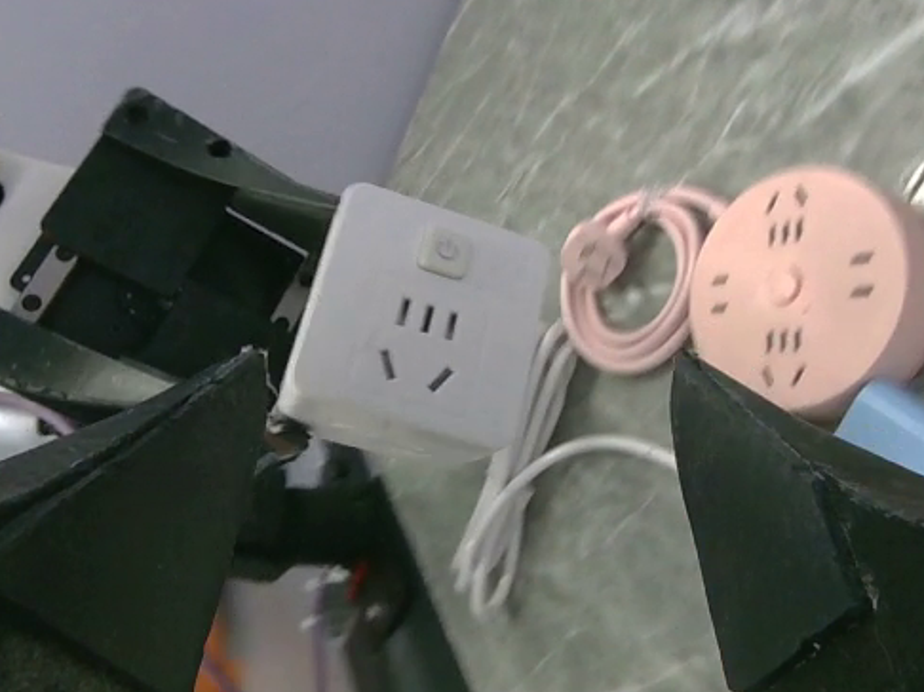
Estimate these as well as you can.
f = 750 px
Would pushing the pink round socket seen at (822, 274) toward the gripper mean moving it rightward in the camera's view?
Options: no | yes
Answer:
no
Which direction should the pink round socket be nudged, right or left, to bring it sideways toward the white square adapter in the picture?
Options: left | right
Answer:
left
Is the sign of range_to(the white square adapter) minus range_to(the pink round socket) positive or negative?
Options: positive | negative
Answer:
negative
